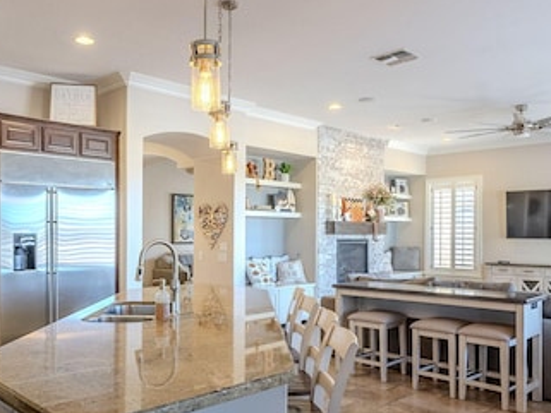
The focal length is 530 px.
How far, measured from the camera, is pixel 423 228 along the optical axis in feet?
34.4

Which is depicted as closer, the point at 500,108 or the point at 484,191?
the point at 500,108

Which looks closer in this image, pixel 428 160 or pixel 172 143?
pixel 172 143

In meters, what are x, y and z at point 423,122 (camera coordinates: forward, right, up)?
(8.04, 2.10, 1.19)

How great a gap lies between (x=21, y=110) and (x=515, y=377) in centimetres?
507

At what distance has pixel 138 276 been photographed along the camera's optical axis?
16.6 ft

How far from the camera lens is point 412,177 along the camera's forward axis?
10.6 meters

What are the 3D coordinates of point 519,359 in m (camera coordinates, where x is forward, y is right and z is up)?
(4.02, 1.78, -1.14)

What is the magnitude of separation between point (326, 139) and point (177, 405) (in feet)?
23.1

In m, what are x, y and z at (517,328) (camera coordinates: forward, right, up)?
(4.07, 1.78, -0.92)

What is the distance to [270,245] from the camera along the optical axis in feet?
26.1

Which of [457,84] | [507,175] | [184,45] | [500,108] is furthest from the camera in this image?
[507,175]

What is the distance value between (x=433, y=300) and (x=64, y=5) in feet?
12.1

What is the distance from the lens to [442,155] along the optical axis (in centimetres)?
1044

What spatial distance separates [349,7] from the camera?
13.0 ft

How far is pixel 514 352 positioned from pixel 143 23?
3995 millimetres

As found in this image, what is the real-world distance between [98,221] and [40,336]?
3.09m

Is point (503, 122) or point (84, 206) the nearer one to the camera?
point (84, 206)

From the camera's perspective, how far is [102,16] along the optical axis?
12.8 ft

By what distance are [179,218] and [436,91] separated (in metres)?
5.17

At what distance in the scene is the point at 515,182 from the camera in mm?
9498

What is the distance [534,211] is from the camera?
9171 mm

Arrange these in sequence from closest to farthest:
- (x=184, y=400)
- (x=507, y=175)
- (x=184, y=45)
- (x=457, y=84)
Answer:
(x=184, y=400)
(x=184, y=45)
(x=457, y=84)
(x=507, y=175)
